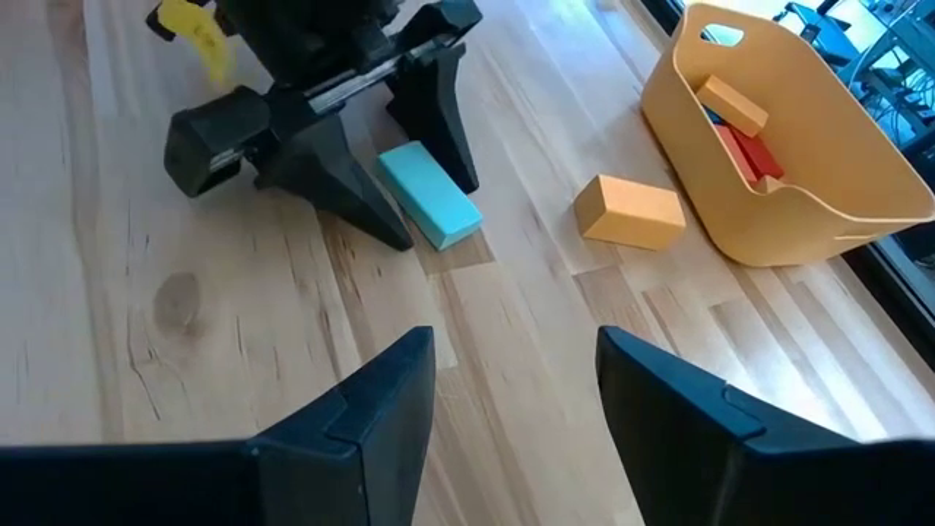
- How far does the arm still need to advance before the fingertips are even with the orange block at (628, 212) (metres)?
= 0.181
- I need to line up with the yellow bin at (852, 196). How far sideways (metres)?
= right: 0.276
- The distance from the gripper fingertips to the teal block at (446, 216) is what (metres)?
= 0.153
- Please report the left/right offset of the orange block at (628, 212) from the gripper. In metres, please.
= right: 0.080
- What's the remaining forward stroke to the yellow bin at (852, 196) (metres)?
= 0.261
